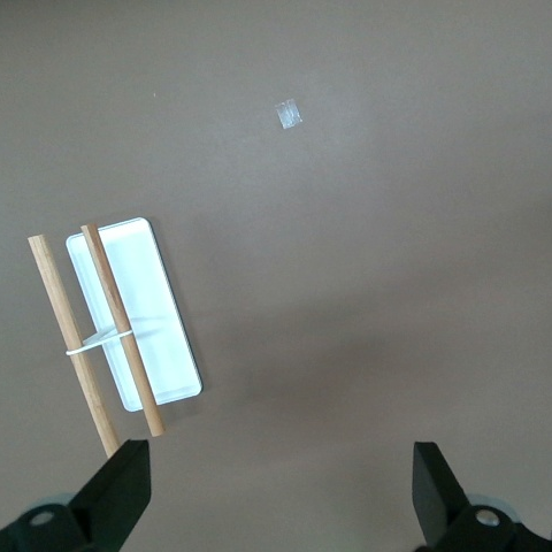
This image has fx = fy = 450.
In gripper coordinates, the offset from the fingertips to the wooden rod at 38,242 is twenty-six centimetres left, eight centimetres up and twenty-seven centimetres forward.
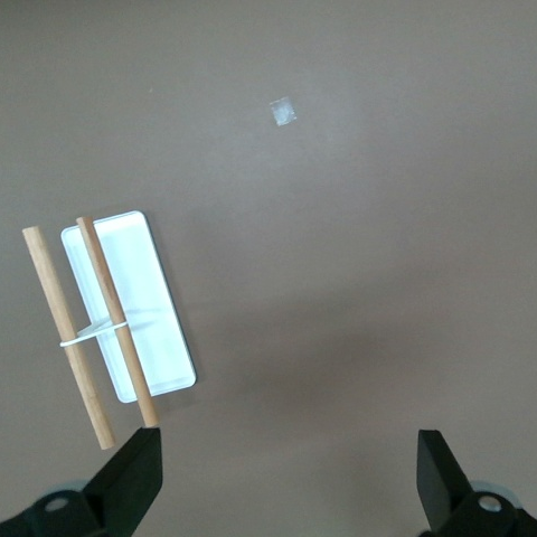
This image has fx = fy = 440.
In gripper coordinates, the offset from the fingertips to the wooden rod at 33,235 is twenty-seven centimetres left, eight centimetres up and twenty-six centimetres forward.
